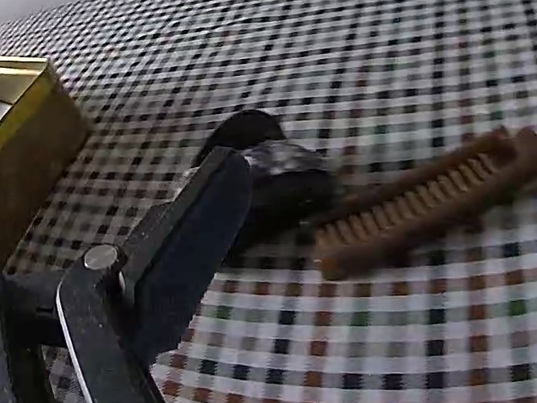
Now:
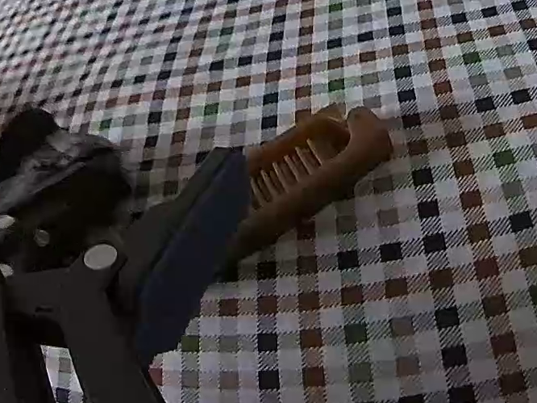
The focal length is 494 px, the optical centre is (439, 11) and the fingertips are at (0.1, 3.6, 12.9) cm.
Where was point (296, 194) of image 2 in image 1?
[467, 197]
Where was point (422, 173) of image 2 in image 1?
out of view
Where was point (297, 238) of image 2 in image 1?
[465, 233]
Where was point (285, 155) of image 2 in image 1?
[459, 165]
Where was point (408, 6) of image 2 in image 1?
out of view
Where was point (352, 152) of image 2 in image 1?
[519, 164]
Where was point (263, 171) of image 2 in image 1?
[440, 177]
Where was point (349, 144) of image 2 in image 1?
[517, 158]
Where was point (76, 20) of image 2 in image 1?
[229, 46]
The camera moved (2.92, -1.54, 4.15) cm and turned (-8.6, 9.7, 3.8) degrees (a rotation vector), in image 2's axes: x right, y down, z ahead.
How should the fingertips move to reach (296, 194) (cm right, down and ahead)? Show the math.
Match in image 1: (467, 197)
Lens distortion: too large to triangulate
Depth by eye: about 14.0 cm
Right of the camera: about -4.4 cm
Down from the camera: about 5.6 cm
Offset = (right, down, depth) - fingertips = (-4.4, 5.6, 14.0) - (0.1, 3.6, 12.9) = (-4.5, 2.0, 1.1) cm
Between the fingers? no
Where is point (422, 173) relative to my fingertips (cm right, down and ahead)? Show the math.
Match in image 1: out of view, so can't triangulate
Depth by eye: about 15.5 cm
Right of the camera: about -0.6 cm
Down from the camera: about 5.3 cm
Offset = (right, down, depth) - fingertips = (-0.6, 5.3, 15.5) - (0.1, 3.6, 12.9) = (-0.7, 1.7, 2.6) cm
Between the fingers? no
